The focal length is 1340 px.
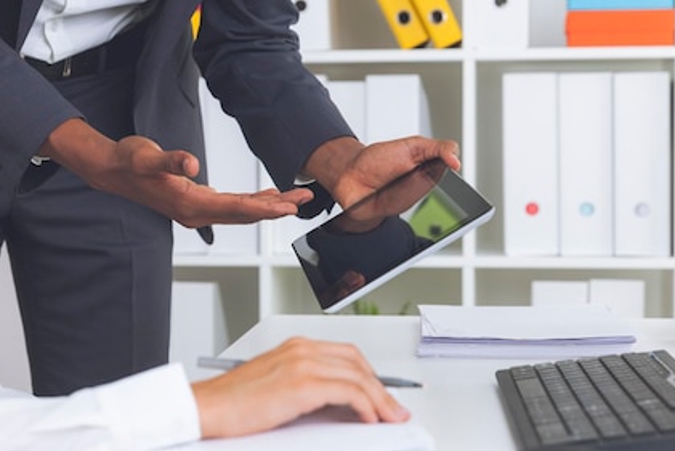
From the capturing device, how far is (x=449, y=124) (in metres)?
2.86

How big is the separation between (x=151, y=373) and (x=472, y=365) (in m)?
0.48

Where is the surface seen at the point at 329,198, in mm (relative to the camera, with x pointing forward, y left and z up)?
(1612, 10, 33)

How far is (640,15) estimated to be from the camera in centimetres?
258

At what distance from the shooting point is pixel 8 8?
165 cm

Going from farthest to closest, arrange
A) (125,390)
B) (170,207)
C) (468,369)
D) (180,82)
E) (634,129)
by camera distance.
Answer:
(634,129), (180,82), (170,207), (468,369), (125,390)

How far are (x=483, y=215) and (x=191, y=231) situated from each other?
1.51 metres

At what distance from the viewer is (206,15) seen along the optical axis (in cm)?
187

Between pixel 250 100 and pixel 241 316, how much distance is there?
1.17m

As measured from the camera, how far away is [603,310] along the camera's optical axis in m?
1.53

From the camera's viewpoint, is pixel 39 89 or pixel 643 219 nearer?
pixel 39 89

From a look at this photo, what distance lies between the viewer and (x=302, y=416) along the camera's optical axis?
3.16 feet

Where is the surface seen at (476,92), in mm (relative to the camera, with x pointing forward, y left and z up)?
(2866, -297, 284)

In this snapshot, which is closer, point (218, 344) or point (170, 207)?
point (170, 207)

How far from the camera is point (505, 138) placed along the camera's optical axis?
2.58 metres

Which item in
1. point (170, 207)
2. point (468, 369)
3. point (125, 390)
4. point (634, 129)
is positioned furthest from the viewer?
point (634, 129)

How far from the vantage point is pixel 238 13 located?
183 centimetres

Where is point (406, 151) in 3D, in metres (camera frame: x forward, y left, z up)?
(1.49, -0.08, 0.08)

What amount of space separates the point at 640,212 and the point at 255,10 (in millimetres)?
1048

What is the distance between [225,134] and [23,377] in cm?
88

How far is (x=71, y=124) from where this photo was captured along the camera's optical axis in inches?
59.8

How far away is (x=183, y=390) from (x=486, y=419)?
28 cm

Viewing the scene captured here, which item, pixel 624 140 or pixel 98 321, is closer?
pixel 98 321
